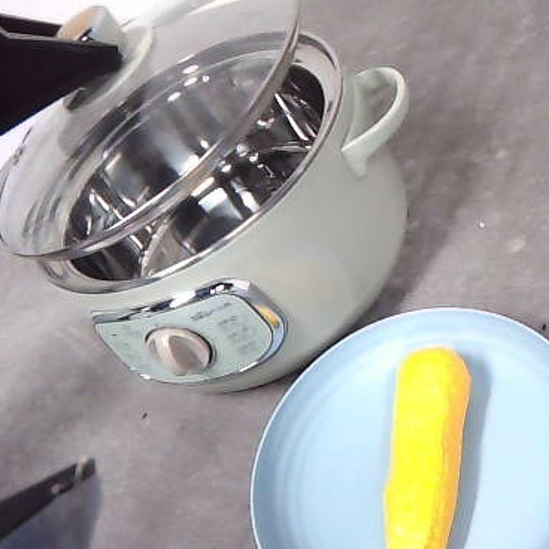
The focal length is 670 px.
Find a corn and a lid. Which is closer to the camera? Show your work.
Corn: pixel (427, 458), depth ≈ 35.0 cm
Lid: pixel (157, 112), depth ≈ 50.1 cm
Compare the depths: 35.0 < 50.1
Closer: corn
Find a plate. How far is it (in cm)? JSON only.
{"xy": [320, 440], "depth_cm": 42.1}
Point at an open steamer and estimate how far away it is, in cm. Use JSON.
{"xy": [291, 260], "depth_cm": 39.1}
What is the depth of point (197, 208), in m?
0.521
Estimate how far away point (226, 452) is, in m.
0.457
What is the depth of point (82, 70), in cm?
46.0
